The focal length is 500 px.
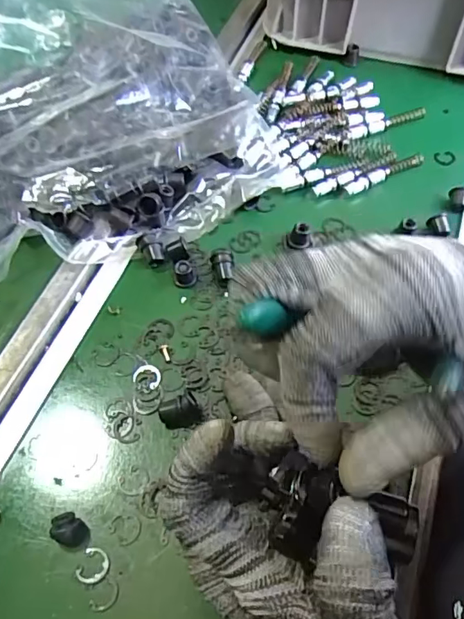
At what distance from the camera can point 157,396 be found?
34.1cm

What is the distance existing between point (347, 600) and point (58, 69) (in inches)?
16.48

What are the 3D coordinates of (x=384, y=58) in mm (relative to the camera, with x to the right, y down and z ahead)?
(161, -262, 544)

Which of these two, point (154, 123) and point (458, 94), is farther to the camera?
point (458, 94)

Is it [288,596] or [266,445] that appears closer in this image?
[288,596]

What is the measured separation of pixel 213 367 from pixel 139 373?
0.051 meters

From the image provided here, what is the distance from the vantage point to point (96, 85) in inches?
16.64

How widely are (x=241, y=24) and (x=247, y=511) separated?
49.8 centimetres

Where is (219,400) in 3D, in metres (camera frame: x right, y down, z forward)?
(-0.008, 0.063, 0.341)

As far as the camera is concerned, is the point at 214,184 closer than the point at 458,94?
Yes

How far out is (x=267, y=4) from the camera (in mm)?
548

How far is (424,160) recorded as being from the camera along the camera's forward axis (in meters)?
0.465

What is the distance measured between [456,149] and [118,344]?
14.23 inches

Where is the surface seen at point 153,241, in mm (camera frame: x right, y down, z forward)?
(-60, -51, 392)

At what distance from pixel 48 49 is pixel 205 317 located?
247 millimetres

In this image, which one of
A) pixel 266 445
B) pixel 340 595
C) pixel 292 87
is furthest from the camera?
pixel 292 87

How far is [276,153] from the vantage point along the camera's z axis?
45.3 cm

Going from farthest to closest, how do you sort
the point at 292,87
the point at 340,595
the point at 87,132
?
the point at 292,87, the point at 87,132, the point at 340,595

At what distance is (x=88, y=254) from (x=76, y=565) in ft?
0.706

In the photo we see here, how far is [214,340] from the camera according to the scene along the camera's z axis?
36.7 cm

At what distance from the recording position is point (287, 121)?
0.471m

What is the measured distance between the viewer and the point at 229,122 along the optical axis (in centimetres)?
45.2

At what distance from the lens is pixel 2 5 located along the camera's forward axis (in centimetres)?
42.9
